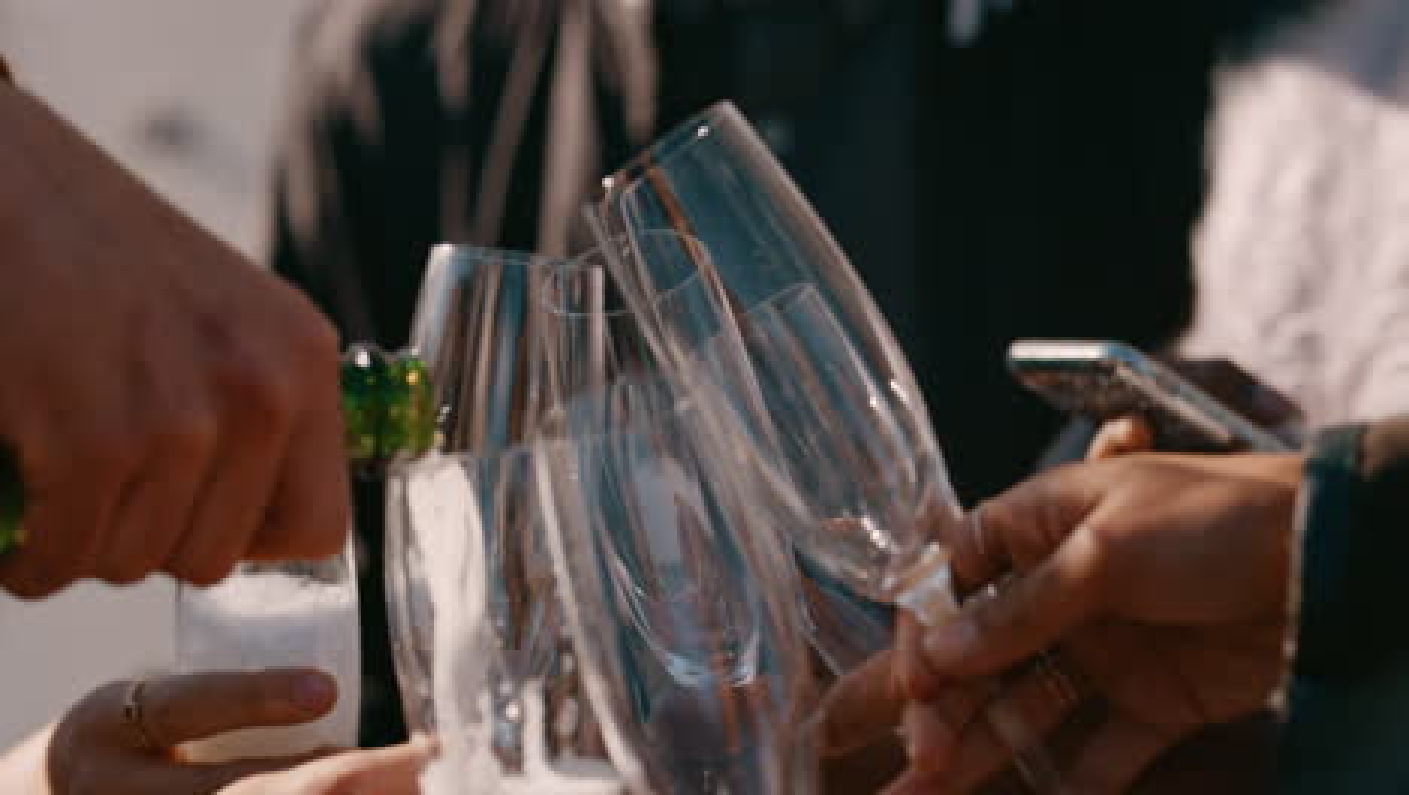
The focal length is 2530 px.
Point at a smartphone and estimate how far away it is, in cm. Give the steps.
Pixel: (1139, 392)
Endpoints: (1010, 350), (1293, 444)
Apparent size = sqrt((1293 - 1010)**2 + (444 - 350)**2) = 298 px
Actual size ~ 8.4 cm
Depth = focal length * actual size / apparent size = 2530 * 8.4 / 298 = 71.3 cm
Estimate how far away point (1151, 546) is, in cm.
66.1
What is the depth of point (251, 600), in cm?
81.6
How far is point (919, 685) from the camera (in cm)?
68.1
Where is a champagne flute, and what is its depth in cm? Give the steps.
Pixel: (468, 420)
Endpoints: (432, 727), (492, 251)
Apparent size = sqrt((492 - 432)**2 + (727 - 251)**2) = 480 px
Actual size ~ 14.1 cm
Depth = focal length * actual size / apparent size = 2530 * 14.1 / 480 = 74.3 cm
